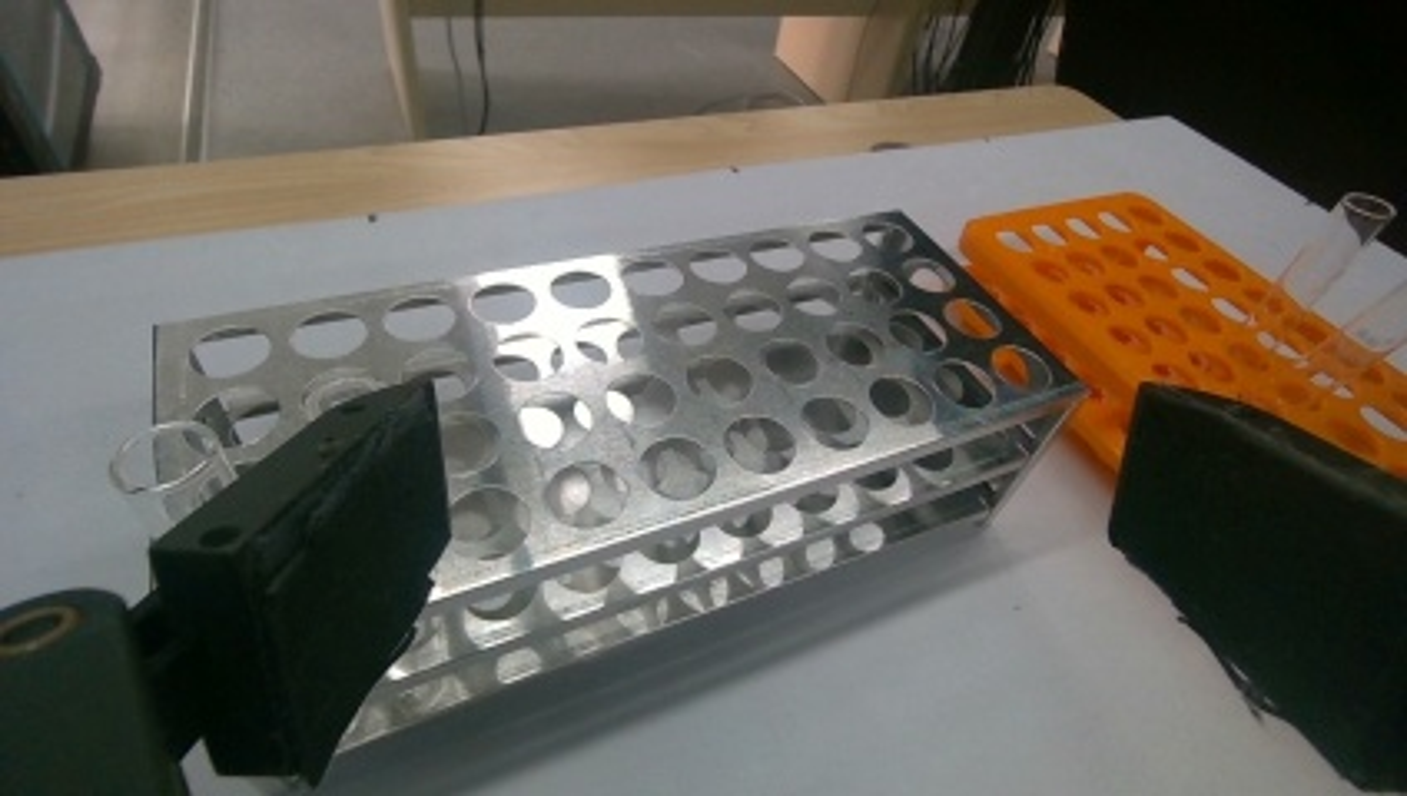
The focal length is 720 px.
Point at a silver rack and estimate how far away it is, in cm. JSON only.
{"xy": [744, 406], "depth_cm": 19.4}
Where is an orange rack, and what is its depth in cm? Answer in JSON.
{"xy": [1129, 293], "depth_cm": 30.7}
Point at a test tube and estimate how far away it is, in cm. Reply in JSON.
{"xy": [167, 472], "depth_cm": 16.1}
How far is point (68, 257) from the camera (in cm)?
30.2
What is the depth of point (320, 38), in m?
1.981
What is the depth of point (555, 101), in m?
1.867
